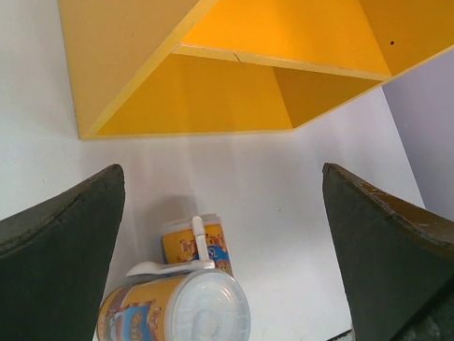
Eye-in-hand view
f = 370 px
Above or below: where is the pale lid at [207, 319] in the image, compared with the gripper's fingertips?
below
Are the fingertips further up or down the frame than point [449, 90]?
down
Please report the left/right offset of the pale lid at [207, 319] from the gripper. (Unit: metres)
0.012 left
